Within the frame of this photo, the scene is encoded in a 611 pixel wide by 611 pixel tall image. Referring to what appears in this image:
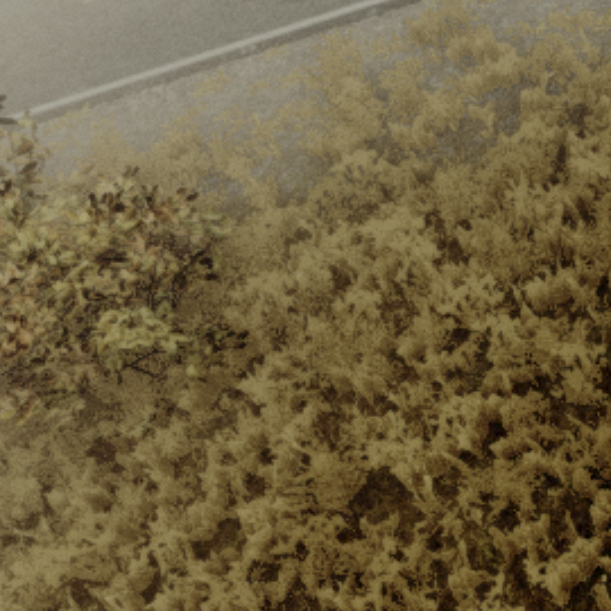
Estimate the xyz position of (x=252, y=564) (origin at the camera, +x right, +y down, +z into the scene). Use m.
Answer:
(-0.31, 1.87, 6.04)

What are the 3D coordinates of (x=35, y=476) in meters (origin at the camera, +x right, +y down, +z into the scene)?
(-2.27, 1.41, 7.44)

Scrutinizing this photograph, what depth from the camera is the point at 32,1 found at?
619 inches

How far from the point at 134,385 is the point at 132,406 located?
0.61 ft

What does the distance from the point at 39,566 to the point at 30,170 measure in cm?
330

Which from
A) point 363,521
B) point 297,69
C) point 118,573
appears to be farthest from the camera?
point 297,69

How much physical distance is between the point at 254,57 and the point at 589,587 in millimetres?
8667

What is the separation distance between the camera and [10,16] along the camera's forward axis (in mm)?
15483

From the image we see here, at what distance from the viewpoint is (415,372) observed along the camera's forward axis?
21.1 ft

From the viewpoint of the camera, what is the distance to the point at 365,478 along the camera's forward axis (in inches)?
226

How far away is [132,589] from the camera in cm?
621

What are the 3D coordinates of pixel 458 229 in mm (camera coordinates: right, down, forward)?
(1530, -759, 7026)

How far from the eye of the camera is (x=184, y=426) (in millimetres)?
6826

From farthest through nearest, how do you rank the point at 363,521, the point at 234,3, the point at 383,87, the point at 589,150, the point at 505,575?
the point at 234,3
the point at 383,87
the point at 589,150
the point at 363,521
the point at 505,575

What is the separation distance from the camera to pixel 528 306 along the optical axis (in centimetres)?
630

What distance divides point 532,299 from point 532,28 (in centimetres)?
447

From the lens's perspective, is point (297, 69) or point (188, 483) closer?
point (188, 483)

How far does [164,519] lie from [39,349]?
1.65 meters

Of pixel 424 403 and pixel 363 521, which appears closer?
pixel 363 521

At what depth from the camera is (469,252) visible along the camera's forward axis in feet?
22.2

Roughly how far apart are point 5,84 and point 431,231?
365 inches

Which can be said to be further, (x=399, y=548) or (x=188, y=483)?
(x=188, y=483)

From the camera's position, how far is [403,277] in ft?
22.0
